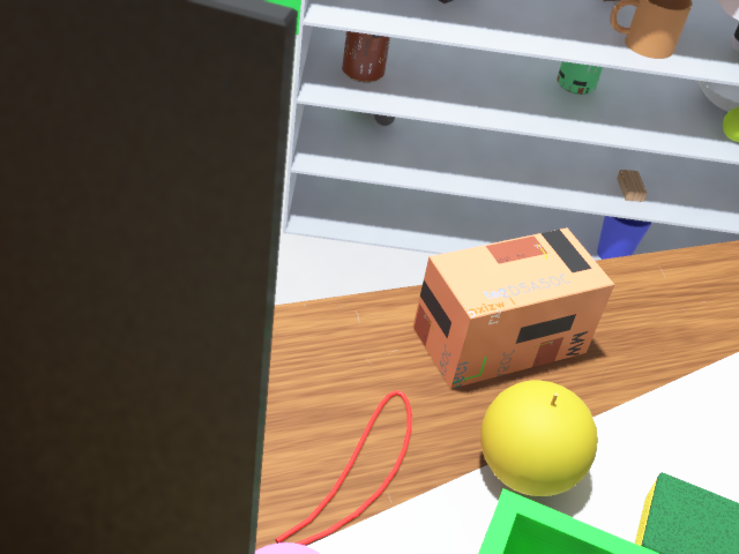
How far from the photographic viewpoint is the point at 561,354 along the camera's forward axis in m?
0.73

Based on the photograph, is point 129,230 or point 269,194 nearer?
point 269,194

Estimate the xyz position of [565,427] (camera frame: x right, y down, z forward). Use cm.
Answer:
(12.4, 9.5, 59.8)

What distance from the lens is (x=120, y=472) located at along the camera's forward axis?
0.36m

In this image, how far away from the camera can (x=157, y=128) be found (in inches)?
9.52

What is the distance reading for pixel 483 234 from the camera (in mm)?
1789

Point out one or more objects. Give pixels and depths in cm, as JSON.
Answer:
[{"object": "box", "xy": [509, 306], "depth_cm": 66.1}]

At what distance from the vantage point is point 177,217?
0.854 feet

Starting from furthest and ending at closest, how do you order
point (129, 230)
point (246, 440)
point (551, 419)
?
point (551, 419) → point (246, 440) → point (129, 230)

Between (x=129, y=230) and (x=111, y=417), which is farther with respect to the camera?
(x=111, y=417)

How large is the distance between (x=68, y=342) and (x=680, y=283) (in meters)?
0.63

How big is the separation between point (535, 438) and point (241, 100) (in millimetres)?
416

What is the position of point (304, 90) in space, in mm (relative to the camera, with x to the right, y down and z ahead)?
(-108, -308, 1556)

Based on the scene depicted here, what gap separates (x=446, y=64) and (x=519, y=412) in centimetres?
116.6

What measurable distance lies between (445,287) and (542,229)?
1.19 meters

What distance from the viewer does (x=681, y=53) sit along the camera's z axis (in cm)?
150.8

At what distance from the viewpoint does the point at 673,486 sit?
2.040ft

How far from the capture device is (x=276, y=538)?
590 mm
